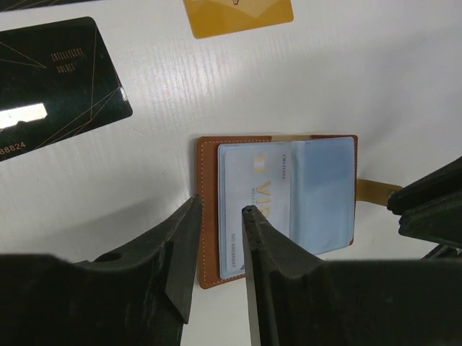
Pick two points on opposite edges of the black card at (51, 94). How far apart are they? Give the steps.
True span: about 5.3 cm
Endpoints: (29, 28), (66, 137)
Span in pixels = sqrt((66 - 29)^2 + (137 - 28)^2) = 115 px
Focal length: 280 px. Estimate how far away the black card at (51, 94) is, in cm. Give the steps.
Depth = focal length * true span / span in pixels = 280 * 5.3 / 115 = 12.9 cm
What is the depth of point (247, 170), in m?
0.195
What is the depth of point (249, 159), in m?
0.195
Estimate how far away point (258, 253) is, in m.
0.083
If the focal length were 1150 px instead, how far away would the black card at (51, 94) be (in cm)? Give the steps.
Depth = focal length * true span / span in pixels = 1150 * 5.3 / 115 = 53.0 cm
